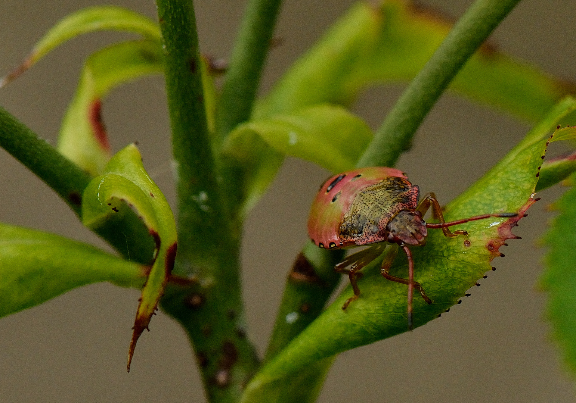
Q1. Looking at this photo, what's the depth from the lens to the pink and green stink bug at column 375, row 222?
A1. Approximately 5.3 centimetres.

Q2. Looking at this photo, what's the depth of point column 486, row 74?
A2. Approximately 7.0 centimetres.

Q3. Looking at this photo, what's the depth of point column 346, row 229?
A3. Approximately 5.3 centimetres.

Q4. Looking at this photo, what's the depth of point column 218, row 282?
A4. Approximately 5.4 centimetres.

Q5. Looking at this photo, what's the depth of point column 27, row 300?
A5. Approximately 4.4 centimetres.

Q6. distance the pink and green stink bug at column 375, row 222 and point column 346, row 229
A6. Approximately 0.2 centimetres.

